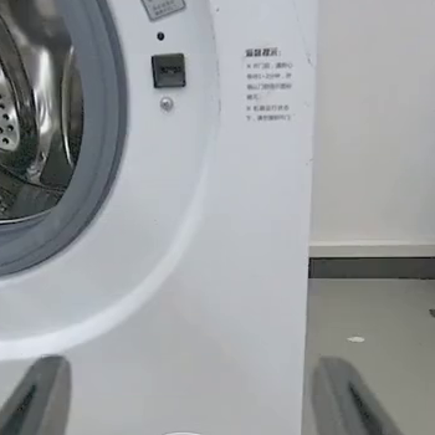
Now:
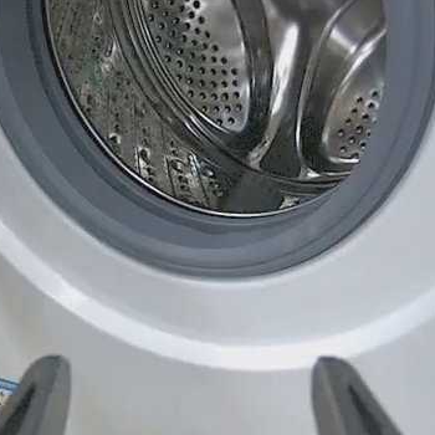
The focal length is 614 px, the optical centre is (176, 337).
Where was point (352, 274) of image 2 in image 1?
[98, 256]
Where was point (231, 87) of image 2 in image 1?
[0, 110]
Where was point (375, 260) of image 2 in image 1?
[114, 241]
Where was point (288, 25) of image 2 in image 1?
[40, 51]
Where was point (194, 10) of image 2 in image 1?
out of view
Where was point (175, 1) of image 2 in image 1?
out of view
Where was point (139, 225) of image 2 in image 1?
out of view
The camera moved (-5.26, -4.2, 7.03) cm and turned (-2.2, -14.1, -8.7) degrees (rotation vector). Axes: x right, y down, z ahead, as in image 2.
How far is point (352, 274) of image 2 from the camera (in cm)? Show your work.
Match in image 1: (98, 256)
Lens distortion: small
Corrected for the turn = (98, 256) rotated by (2.2, 14.1, 8.7) degrees = (264, 232)
Disparity in x = 264 - 352 = -88 px
Pixels from centre = 264 - 176 = 88 px
Depth = (focal length × move right - pixels from centre × move ahead) / disparity = (614 × (-5.26) - 88 × 7.03) / (-88) = (-3229.64 - 618.64) / (-88) = -3848.28 / (-88) = 43.7 cm
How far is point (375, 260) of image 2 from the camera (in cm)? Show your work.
Match in image 1: (114, 241)
Lens distortion: small
Corrected for the turn = (114, 241) rotated by (2.2, 14.1, 8.7) degrees = (283, 219)
Disparity in x = 283 - 375 = -92 px
Pixels from centre = 283 - 176 = 107 px
Depth = (focal length × move right - pixels from centre × move ahead) / disparity = (614 × (-5.26) - 107 × 7.03) / (-92) = (-3229.64 - 752.21) / (-92) = -3981.85 / (-92) = 43.3 cm
